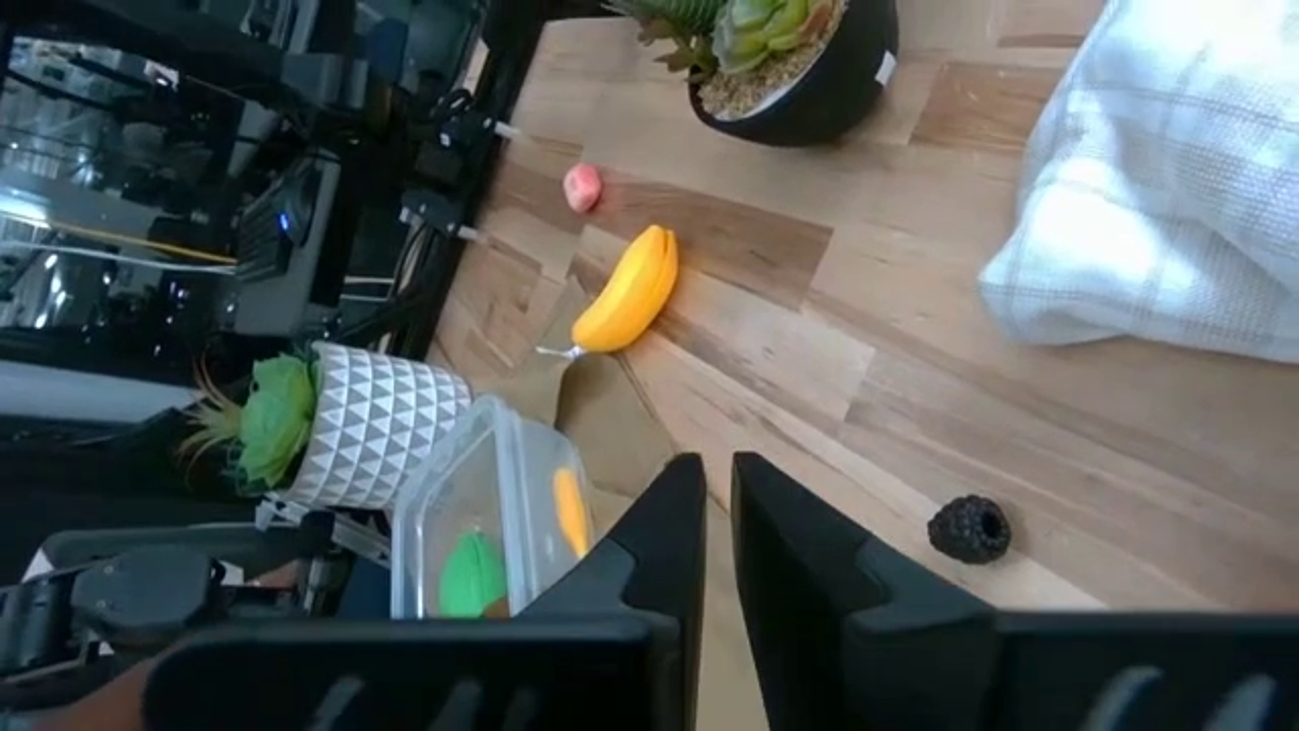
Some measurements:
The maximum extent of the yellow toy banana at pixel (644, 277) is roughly 8.6 cm.
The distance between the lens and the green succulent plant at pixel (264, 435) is 48.8 cm.
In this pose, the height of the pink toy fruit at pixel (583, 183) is 1.9 cm.
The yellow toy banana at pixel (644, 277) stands 2.7 cm high.
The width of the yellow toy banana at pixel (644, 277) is 3.4 cm.
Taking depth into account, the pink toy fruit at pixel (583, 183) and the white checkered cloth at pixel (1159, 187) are 36.0 cm apart.
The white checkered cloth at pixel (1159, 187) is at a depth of 19.2 cm.
